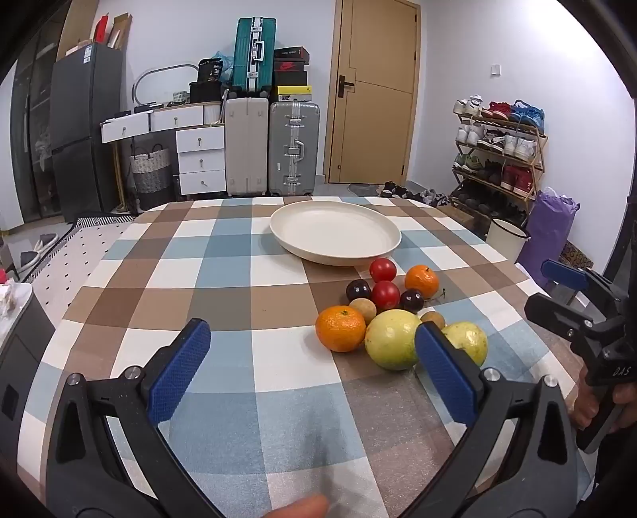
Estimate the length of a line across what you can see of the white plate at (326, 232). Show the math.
Actual span ≈ 19.3 cm
Edges: (271, 229), (401, 238)
Span in pixels = √((401 − 271)² + (238 − 229)²) = 130 px
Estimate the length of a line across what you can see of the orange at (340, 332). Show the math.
Actual span ≈ 3.8 cm
Edges: (340, 305), (340, 352)
Span in pixels = 352 − 305 = 47 px
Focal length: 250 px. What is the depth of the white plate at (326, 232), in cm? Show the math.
Distance from the camera = focal length × actual span ÷ span in pixels = 250 × 19.3 ÷ 130 = 37.1 cm
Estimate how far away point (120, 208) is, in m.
1.507
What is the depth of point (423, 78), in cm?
186.3
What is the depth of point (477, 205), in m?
1.345
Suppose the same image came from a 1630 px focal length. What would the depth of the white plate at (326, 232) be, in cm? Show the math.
Distance from the camera = focal length × actual span ÷ span in pixels = 1630 × 19.3 ÷ 130 = 242.0 cm
